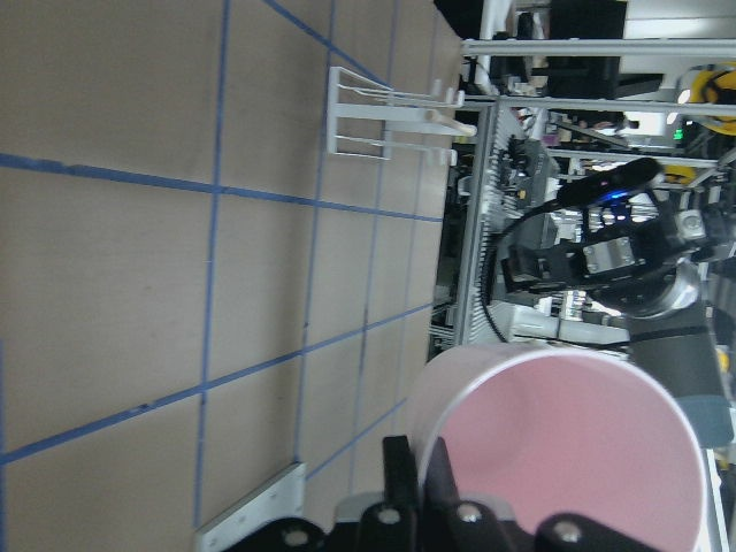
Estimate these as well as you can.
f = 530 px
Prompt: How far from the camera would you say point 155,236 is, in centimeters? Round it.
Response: 49 centimeters

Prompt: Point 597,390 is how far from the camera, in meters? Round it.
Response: 0.17 meters

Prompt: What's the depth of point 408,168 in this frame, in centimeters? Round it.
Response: 90 centimeters

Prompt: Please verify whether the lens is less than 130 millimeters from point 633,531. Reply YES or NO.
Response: NO

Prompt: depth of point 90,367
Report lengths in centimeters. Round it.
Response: 45 centimeters

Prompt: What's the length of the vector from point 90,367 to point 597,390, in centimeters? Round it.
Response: 42 centimeters

